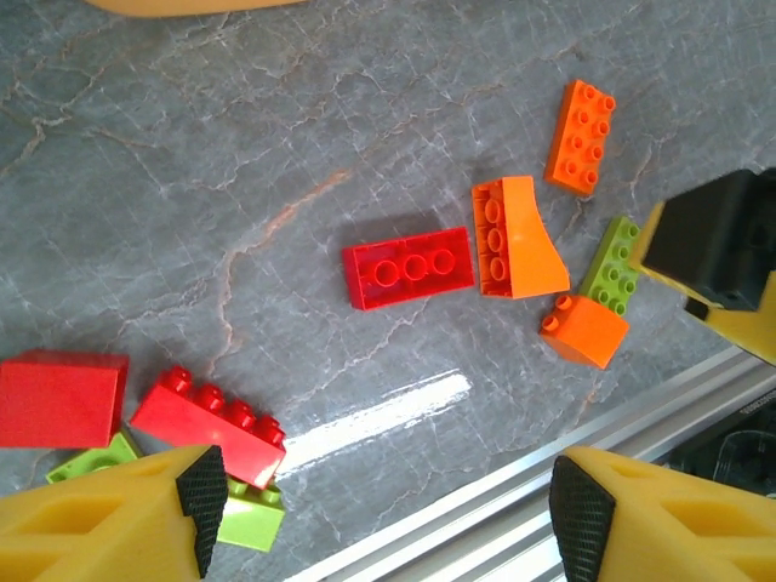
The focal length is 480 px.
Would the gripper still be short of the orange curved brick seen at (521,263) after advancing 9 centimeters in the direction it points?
Yep

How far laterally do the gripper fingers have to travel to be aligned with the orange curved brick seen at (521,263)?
Right: 7 centimeters

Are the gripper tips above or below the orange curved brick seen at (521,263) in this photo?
Below

